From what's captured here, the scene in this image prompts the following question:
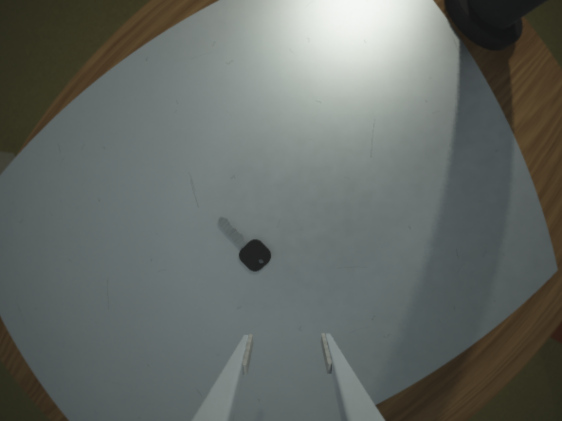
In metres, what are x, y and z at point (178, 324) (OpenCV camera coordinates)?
(-0.090, 0.101, 0.248)

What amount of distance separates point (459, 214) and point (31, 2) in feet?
7.119

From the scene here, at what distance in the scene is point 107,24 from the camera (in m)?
1.068

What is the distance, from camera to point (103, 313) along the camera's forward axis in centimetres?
24.9

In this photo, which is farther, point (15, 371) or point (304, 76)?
point (15, 371)

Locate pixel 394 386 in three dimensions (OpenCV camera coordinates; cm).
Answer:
(10.8, 17.0, 24.8)

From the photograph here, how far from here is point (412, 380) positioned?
24.7 centimetres

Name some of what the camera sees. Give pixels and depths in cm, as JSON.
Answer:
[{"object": "key", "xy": [248, 249], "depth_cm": 23.8}]

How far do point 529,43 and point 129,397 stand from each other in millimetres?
579

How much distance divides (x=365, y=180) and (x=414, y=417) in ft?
0.836

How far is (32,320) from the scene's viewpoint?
0.254 metres

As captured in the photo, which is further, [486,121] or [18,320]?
[18,320]

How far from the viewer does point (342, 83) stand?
0.760ft

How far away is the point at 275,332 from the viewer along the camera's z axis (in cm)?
24.6

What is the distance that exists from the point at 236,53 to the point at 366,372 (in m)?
0.303

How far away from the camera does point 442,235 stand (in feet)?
0.780

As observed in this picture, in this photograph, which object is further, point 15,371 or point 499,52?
point 15,371

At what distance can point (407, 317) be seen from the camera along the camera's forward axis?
0.797 feet
